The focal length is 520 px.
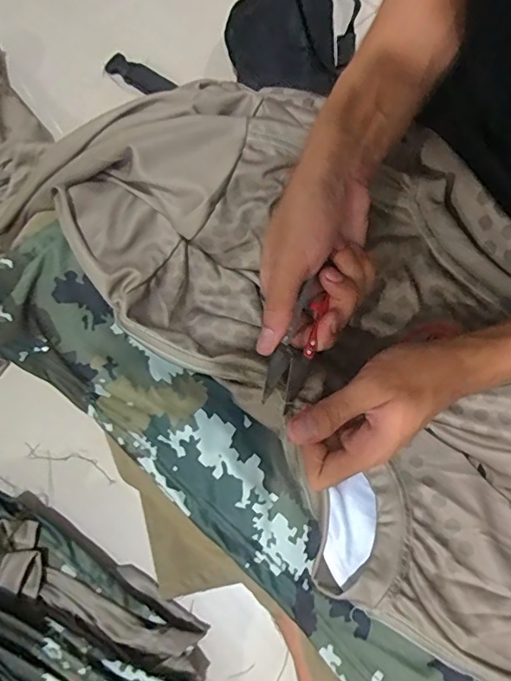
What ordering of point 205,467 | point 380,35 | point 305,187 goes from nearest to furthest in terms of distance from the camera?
point 305,187, point 380,35, point 205,467

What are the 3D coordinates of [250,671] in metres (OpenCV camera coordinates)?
(-0.004, 0.315, 0.485)

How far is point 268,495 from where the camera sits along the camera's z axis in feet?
1.41

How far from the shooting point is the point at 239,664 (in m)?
0.49

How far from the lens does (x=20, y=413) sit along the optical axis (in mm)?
580

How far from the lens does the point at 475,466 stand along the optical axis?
0.39m

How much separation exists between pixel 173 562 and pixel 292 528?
5.84 inches

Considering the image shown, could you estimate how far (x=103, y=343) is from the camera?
0.40 metres

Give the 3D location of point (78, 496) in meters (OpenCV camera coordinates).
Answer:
(-0.184, 0.164, 0.554)

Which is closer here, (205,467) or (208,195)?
(208,195)

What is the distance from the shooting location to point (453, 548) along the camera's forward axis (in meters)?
0.37

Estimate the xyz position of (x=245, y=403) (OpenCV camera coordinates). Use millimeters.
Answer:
(-6, 42, 344)

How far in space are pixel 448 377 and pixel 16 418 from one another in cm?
46.5

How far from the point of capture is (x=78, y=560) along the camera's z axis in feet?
1.63

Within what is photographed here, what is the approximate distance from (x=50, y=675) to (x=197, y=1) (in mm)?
1068

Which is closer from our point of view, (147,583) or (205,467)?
(205,467)

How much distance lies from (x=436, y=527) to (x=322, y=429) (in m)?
0.14

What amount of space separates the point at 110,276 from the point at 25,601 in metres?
0.31

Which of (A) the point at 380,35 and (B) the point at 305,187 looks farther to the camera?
(A) the point at 380,35

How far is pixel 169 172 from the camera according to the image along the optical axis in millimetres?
364

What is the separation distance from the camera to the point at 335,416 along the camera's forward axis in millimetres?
318

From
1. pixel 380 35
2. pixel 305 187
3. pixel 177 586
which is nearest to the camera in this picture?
pixel 305 187

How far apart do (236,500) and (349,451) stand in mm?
146
